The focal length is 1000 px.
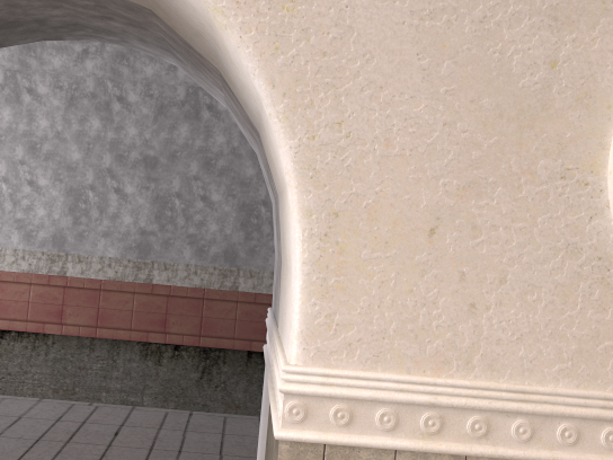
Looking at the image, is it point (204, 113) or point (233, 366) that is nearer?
point (204, 113)

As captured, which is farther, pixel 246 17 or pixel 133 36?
pixel 133 36

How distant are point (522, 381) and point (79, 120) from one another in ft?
27.6

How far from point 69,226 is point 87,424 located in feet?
12.6

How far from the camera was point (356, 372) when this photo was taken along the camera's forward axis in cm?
357

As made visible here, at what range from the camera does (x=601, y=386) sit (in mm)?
3632

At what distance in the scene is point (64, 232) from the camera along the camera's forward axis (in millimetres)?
11562

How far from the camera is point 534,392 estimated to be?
11.8ft

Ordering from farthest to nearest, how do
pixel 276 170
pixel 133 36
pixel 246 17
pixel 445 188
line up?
pixel 133 36 → pixel 276 170 → pixel 445 188 → pixel 246 17

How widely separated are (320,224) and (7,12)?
9.86ft

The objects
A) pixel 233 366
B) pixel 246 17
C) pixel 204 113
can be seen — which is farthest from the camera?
pixel 233 366

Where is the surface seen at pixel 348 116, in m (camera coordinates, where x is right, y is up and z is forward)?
(0.15, 0.39, 3.43)

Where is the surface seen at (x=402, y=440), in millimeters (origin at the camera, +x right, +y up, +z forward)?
(337, -734, 3574)

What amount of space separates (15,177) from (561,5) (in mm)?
9148

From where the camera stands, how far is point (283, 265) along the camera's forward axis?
15.2 feet

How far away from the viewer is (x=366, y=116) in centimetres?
343

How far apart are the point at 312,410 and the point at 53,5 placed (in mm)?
3083

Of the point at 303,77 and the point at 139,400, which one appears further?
the point at 139,400

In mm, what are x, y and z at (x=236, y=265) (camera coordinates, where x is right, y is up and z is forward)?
(-824, -409, 11698)

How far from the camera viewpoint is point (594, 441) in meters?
3.62

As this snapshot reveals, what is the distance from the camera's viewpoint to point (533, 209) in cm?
354

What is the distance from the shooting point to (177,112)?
11079mm

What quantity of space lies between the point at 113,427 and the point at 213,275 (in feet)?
12.1
